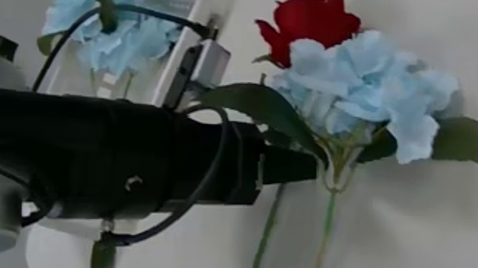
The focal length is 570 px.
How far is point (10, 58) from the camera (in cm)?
216.1
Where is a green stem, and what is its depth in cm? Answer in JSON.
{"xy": [272, 221], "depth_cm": 50.2}
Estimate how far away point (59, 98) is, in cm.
37.1
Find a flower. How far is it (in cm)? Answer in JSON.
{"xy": [329, 19], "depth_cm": 47.2}
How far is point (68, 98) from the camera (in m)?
0.377
